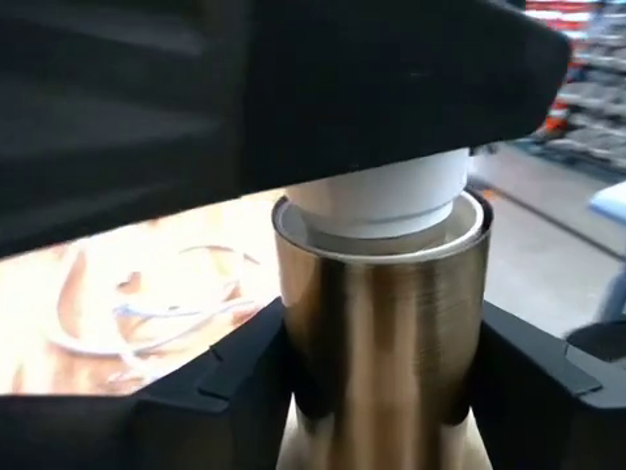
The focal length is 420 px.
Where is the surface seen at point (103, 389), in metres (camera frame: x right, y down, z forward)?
(-0.111, 0.083, 0.231)

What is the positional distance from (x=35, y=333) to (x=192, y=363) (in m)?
0.252

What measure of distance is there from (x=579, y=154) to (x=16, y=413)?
330.8 cm

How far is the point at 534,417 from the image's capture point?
66mm

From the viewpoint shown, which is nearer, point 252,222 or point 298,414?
point 298,414

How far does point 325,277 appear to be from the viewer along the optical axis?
6.8 centimetres

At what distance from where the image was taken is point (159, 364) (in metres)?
0.248

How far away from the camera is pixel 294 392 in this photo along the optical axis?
0.088 metres

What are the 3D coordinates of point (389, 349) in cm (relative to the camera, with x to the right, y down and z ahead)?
(1.3, 1.9, 7.1)

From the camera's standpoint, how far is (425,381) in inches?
2.94

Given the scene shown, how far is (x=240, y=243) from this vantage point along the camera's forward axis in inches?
14.70

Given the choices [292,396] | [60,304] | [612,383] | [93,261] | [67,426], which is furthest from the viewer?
[93,261]

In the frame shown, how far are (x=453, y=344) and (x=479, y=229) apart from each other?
21 millimetres

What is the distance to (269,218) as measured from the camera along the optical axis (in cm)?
41.8

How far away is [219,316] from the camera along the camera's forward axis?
0.286 metres

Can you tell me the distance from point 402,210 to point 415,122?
18 mm

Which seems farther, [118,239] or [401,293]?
[118,239]
